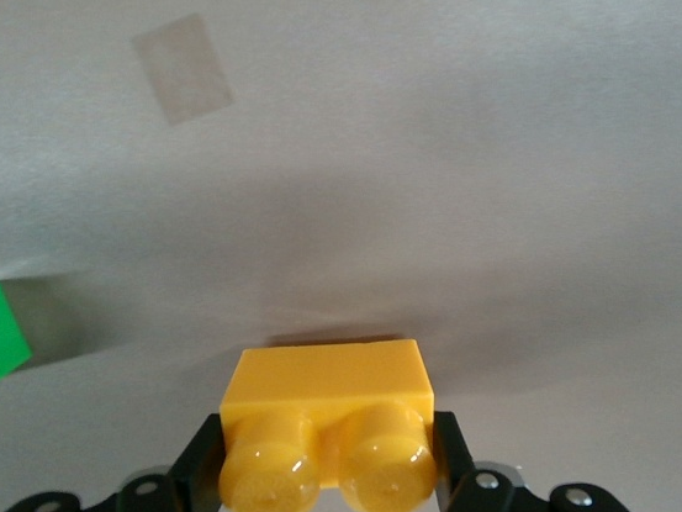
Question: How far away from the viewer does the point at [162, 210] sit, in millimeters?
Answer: 168 mm.

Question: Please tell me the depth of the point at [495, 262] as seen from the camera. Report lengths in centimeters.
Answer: 17.6 cm.

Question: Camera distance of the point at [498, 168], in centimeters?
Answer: 16.7 cm.

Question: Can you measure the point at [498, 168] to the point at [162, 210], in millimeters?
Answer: 119 mm.

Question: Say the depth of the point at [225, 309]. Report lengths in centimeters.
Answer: 17.8 cm.

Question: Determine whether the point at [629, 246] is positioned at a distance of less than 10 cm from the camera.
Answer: No.

